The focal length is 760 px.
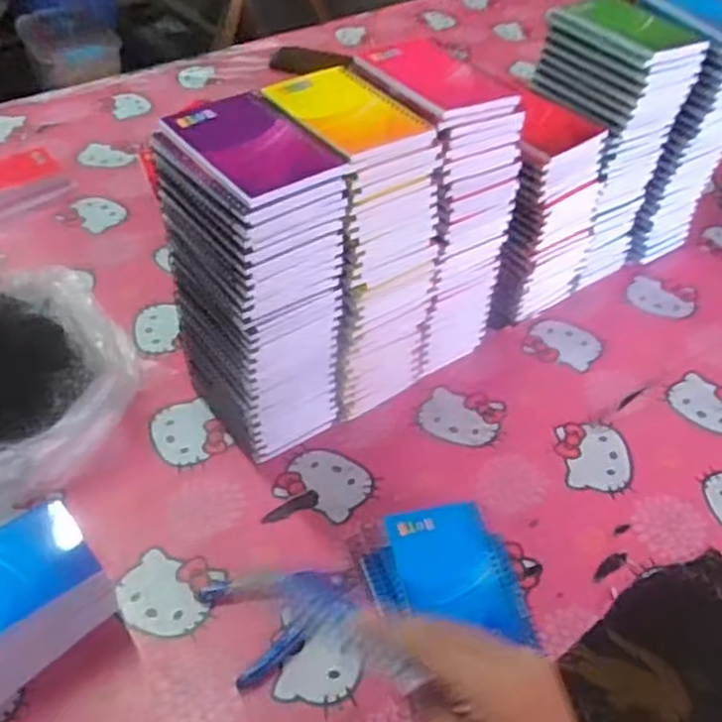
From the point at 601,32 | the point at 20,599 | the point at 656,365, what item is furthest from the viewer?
the point at 656,365

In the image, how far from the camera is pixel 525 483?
710 mm

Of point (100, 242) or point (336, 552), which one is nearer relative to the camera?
point (336, 552)

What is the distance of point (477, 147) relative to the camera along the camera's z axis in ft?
2.097

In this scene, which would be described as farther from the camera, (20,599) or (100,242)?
(100,242)

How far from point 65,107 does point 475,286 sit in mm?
786

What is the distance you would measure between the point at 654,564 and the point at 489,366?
26.1cm

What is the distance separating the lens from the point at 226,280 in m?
0.579

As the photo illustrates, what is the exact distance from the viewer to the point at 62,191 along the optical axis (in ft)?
3.373

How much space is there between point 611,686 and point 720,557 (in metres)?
0.175

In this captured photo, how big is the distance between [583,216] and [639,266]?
0.163m

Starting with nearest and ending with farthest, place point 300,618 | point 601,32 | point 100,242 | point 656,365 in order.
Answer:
point 300,618 → point 601,32 → point 656,365 → point 100,242

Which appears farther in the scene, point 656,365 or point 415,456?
point 656,365

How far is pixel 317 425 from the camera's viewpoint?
2.432ft

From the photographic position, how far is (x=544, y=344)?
2.784 feet

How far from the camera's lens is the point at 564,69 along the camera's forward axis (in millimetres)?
794

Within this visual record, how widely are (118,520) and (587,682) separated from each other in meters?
0.407

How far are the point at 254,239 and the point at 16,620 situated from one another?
31.1 centimetres

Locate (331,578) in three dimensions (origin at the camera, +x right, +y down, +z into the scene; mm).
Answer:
(-24, 180, 628)

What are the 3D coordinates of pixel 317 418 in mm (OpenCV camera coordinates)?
(-42, 55, 737)

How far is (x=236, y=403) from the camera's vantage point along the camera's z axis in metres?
0.674

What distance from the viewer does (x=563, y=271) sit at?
0.852 m

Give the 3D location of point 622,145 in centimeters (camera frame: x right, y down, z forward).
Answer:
(26.9, -22.2, 78.2)
